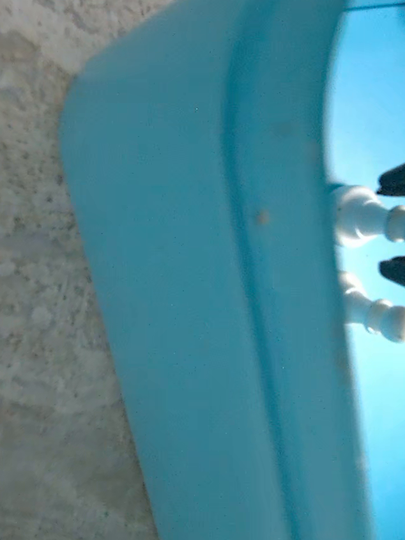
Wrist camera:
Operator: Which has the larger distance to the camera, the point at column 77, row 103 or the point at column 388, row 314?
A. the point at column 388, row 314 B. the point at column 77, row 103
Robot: A
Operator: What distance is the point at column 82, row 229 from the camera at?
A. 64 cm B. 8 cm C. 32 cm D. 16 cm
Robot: B
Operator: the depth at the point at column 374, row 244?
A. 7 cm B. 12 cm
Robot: B
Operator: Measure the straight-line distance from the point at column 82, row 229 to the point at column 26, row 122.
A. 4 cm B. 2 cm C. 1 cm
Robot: B
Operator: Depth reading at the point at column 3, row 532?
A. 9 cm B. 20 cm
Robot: A
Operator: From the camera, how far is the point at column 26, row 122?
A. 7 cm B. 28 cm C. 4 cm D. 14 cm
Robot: A
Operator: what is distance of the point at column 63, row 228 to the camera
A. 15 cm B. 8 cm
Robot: B
